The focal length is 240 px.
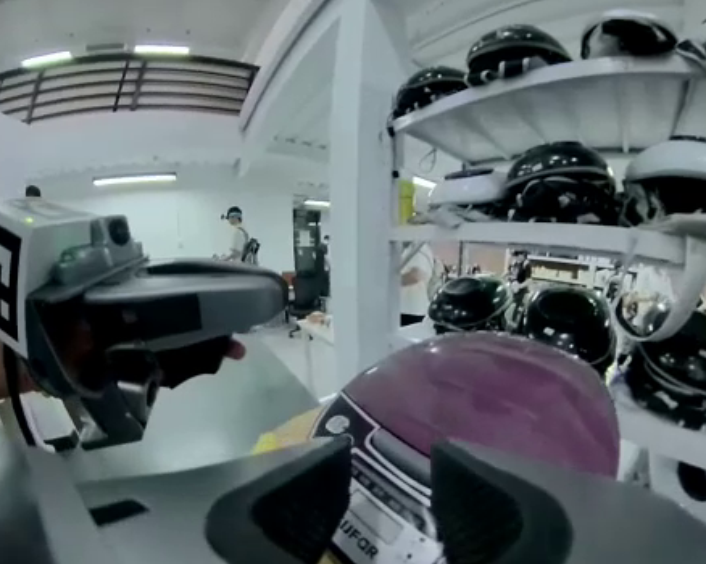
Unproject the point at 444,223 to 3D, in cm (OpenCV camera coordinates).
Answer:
(26.7, -18.2, 69.5)

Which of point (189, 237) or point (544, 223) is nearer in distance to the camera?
point (544, 223)

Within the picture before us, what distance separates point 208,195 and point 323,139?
6.821ft

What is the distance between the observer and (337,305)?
110.8cm

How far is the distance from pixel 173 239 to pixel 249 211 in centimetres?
128.9

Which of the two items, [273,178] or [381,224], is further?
[273,178]

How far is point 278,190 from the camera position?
4279 mm

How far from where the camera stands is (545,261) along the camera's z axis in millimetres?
4163

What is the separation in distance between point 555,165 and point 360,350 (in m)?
0.92

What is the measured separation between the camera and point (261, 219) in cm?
422.6

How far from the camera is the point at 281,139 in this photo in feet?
9.99

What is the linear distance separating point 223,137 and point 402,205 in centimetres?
307.4

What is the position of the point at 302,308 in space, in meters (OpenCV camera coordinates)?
(-0.881, 0.448, 4.211)

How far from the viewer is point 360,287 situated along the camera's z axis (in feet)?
3.16

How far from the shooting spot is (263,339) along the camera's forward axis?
11.589 ft

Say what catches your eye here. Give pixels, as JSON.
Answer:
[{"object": "cooker", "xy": [506, 393]}]

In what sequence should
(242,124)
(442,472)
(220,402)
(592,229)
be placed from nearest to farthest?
1. (442,472)
2. (592,229)
3. (220,402)
4. (242,124)

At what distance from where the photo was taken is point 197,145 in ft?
8.99
